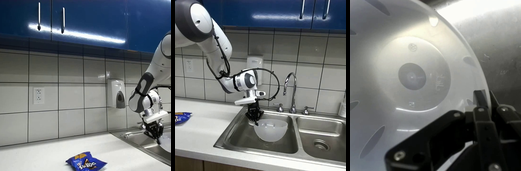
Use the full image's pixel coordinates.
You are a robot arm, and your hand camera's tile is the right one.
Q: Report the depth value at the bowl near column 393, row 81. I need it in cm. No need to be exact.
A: I'd estimate 25 centimeters.
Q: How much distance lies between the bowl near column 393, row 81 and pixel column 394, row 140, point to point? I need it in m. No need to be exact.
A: approx 0.08 meters
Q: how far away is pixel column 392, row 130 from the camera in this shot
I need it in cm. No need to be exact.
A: 24 centimeters from the camera.
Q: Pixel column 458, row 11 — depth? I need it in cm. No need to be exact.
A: Pixel column 458, row 11 sits about 28 centimeters away.
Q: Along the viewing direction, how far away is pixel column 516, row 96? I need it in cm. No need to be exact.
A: 27 centimeters from the camera.
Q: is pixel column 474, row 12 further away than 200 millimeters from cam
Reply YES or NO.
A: YES
